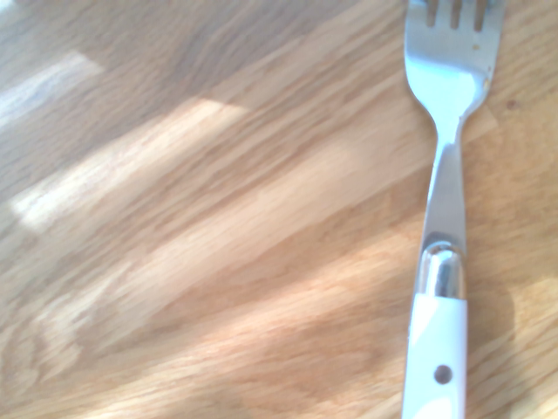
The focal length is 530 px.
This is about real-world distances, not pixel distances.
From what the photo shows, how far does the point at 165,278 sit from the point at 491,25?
0.111 metres

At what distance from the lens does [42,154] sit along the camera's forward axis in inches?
5.78

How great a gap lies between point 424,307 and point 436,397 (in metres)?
0.022

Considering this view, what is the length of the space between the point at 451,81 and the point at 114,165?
3.68 inches

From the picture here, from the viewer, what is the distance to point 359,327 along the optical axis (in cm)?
14.3

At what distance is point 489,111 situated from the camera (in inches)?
5.67

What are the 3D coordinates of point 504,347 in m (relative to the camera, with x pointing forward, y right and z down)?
(0.142, 0.059, 0.038)

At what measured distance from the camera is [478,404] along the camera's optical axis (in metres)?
0.141

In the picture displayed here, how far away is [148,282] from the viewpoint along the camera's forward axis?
0.475ft

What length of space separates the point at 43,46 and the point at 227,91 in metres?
0.052

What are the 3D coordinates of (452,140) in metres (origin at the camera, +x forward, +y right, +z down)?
(0.142, 0.046, -0.017)

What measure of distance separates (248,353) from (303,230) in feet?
0.120

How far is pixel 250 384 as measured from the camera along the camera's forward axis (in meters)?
0.143

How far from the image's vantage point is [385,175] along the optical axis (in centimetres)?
14.5

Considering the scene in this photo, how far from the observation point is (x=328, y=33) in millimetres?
147

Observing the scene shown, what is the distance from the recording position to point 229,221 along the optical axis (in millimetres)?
145

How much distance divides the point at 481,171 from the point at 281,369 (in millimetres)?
76

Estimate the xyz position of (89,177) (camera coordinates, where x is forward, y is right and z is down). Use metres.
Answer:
(0.146, -0.052, -0.007)
